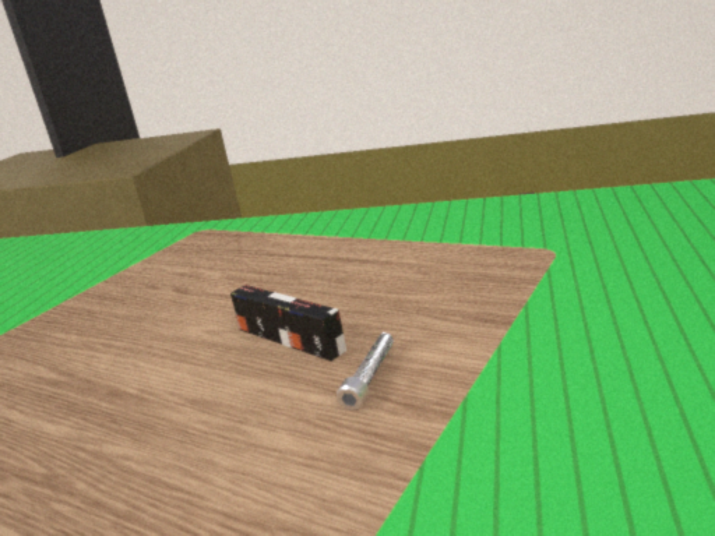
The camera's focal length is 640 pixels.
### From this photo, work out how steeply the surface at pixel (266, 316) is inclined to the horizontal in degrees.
90

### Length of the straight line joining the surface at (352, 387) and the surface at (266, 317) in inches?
4

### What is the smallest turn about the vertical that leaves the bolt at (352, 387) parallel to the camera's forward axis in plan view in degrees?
25

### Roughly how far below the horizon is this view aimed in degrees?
23

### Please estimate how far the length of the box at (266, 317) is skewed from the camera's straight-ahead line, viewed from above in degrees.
45

